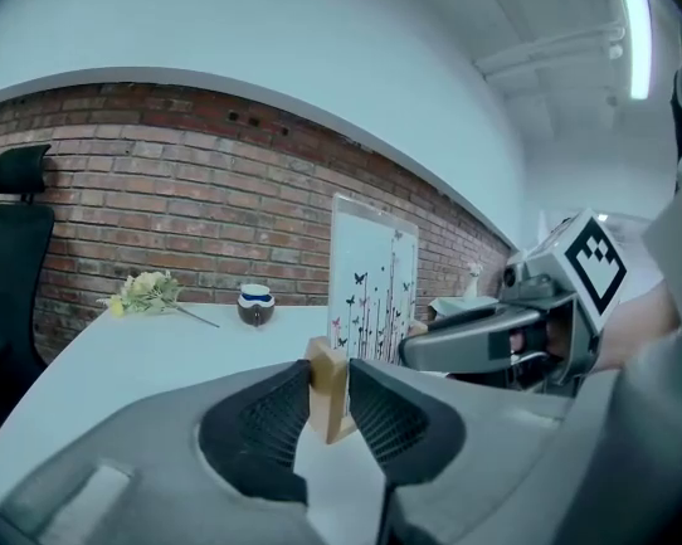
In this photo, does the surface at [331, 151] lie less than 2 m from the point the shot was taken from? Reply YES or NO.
YES.
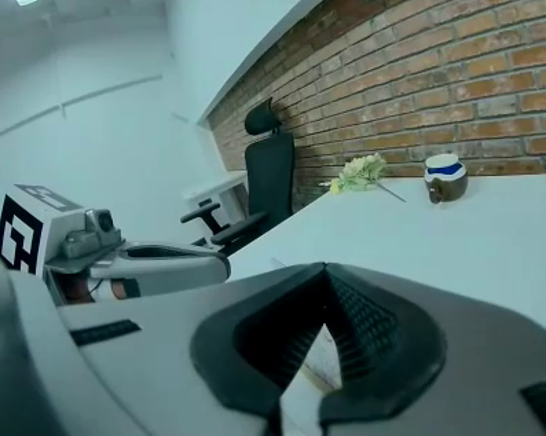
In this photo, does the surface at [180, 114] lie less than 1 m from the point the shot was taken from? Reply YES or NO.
NO.
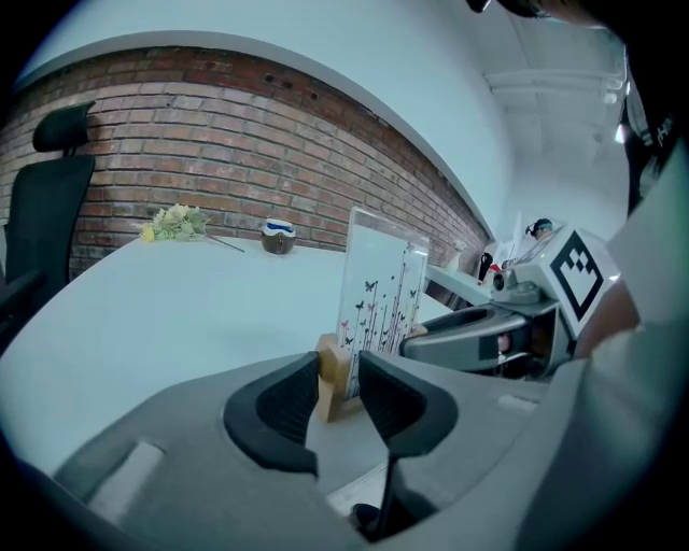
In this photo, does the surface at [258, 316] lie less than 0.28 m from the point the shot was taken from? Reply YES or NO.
YES.
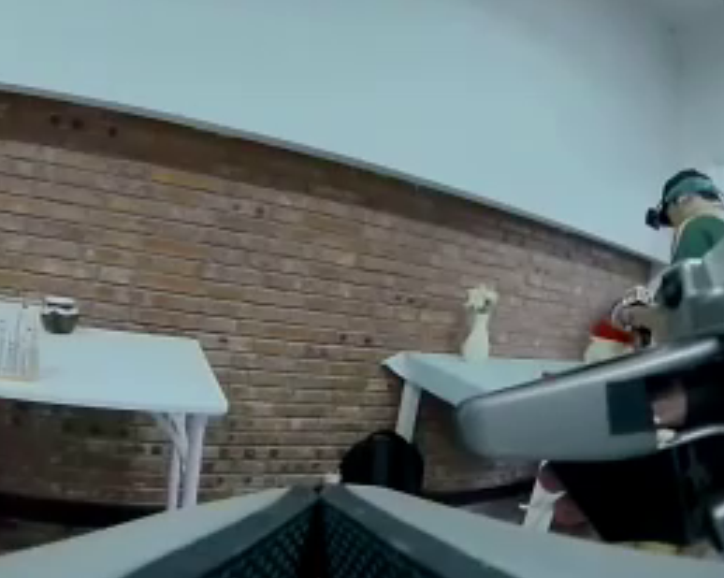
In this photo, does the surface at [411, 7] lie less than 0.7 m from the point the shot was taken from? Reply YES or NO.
NO.
